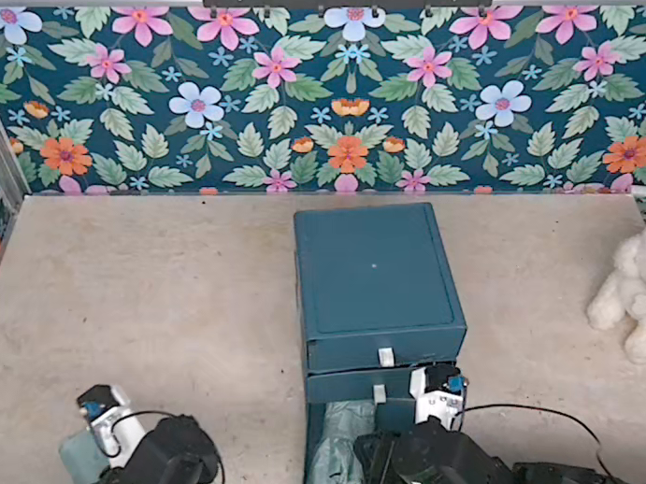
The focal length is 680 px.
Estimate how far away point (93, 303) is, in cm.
108.6
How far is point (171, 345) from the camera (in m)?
1.039
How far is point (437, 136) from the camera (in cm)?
116.9
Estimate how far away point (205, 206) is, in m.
1.213
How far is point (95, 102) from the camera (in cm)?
110.8
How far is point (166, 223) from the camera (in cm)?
119.0
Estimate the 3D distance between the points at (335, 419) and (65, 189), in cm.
68.7
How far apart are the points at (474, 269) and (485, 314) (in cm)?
9.5
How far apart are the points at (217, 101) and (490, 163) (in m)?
0.488
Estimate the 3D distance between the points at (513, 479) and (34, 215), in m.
0.958
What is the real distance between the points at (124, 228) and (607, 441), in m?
0.830
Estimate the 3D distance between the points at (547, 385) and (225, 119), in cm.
65.7
